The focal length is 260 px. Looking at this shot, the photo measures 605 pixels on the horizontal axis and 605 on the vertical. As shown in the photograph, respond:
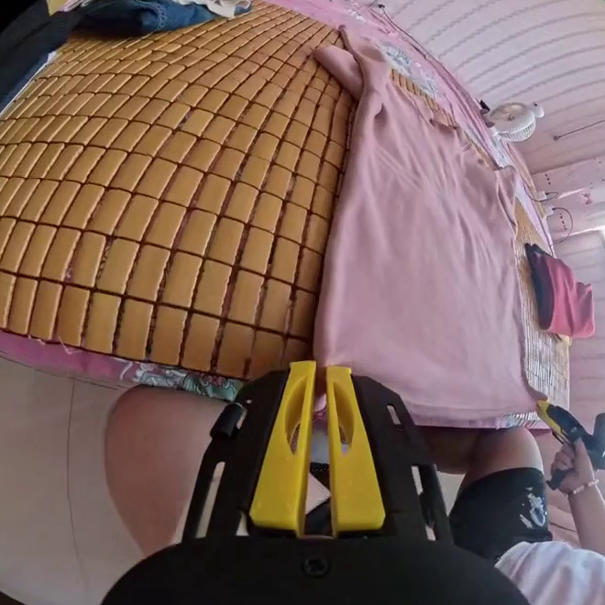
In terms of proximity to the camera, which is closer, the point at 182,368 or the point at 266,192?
the point at 182,368

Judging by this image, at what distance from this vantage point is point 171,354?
0.190 meters

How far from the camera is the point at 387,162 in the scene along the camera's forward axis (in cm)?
35.8

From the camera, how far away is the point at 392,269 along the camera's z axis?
30.8 cm

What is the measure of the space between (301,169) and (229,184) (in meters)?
0.092

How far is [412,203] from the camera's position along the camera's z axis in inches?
14.27

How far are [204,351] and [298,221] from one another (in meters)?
0.159

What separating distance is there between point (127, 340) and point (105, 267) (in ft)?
0.207

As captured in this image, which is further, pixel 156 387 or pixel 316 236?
pixel 316 236

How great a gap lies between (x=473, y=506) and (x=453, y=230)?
55.1 cm

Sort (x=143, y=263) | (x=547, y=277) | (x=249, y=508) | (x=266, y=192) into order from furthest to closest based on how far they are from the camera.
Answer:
(x=547, y=277) > (x=266, y=192) > (x=143, y=263) > (x=249, y=508)

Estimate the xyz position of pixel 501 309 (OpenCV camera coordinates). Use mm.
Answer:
(411, -7, 439)

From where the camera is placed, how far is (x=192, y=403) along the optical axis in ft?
0.671

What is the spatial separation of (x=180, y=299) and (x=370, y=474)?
0.626 feet

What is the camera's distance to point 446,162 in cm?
47.3

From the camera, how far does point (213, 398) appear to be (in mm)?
219

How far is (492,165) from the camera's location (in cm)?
77.2

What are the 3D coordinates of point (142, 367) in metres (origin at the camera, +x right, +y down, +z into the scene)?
(-0.136, 0.047, 0.190)

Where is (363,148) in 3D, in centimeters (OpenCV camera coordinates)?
(7.6, -21.3, 31.9)

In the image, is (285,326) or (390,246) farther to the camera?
(390,246)

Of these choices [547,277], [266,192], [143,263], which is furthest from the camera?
[547,277]

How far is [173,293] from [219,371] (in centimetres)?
7.4

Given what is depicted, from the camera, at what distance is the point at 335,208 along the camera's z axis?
288mm
